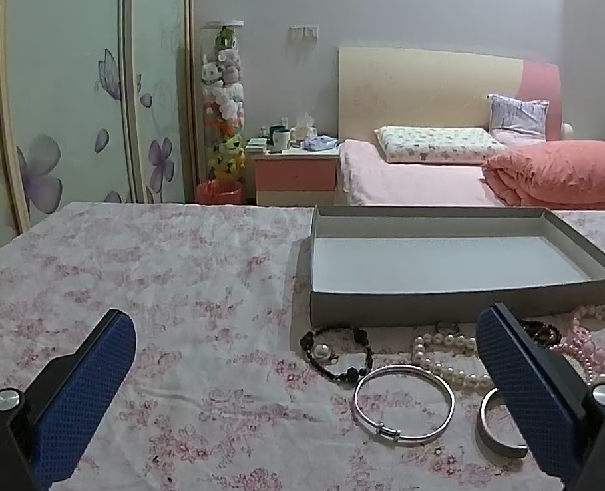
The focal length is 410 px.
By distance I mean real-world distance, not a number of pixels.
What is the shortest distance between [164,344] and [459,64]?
7.967 ft

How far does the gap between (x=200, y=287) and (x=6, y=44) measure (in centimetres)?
83.8

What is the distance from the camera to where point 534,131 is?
216.0 centimetres

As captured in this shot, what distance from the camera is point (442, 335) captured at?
12.92 inches

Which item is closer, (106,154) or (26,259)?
(26,259)

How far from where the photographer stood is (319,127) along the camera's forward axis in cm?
241.5

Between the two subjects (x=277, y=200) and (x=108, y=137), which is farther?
(x=277, y=200)

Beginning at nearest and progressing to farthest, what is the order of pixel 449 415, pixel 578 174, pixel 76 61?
1. pixel 449 415
2. pixel 76 61
3. pixel 578 174

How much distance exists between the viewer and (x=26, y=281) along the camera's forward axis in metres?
0.393

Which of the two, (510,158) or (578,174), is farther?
(510,158)

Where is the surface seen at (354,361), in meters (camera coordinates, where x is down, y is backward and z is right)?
(0.091, -0.309, 0.040)

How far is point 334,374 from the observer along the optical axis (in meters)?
0.296

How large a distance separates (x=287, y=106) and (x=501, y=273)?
7.081ft

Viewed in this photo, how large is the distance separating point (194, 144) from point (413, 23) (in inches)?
60.95

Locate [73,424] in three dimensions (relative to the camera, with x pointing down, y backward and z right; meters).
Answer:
(0.041, -0.074, -0.049)

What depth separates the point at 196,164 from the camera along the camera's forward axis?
8.181ft

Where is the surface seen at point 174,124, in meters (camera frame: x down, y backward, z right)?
(-0.650, -2.114, -0.707)

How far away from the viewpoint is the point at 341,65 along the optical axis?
7.262 ft

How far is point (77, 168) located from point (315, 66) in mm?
1571

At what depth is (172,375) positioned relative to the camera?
289 millimetres

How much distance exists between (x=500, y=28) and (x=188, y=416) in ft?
8.915

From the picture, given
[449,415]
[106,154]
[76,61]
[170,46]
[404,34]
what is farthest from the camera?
[404,34]

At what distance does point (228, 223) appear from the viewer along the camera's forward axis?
0.561 metres
